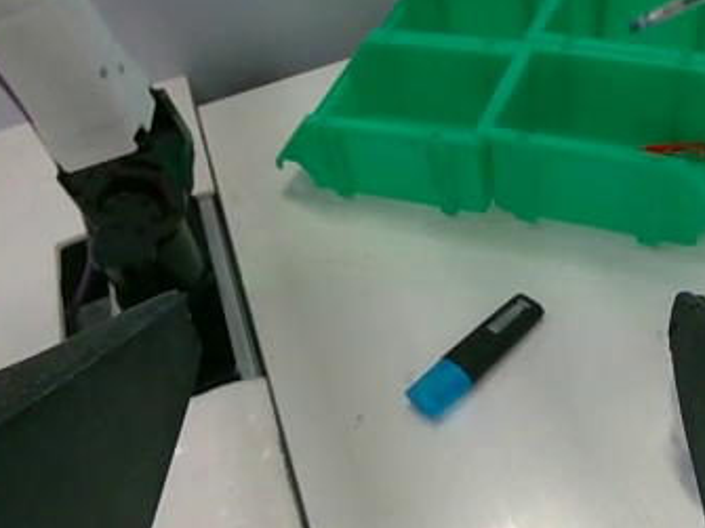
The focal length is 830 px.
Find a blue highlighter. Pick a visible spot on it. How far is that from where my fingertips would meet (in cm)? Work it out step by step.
Where the fingertips would meet: pixel (429, 312), depth ~ 14.9 cm
Blue highlighter: pixel (470, 360), depth ~ 50.6 cm
Ahead = object depth - fingertip depth = 50.6 - 14.9 = 35.7 cm
Right of the fingertips ~ 1.1 cm
Down from the fingertips ~ 7.5 cm
Distance = sqrt(ahead**2 + right**2 + down**2) = sqrt(35.7**2 + 1.1**2 + 7.5**2) = 36.5 cm
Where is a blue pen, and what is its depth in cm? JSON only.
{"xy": [693, 1], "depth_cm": 63.2}
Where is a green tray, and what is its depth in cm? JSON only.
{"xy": [508, 91], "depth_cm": 59.2}
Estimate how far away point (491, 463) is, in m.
0.468
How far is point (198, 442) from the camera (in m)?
0.498
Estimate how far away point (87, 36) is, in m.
0.449
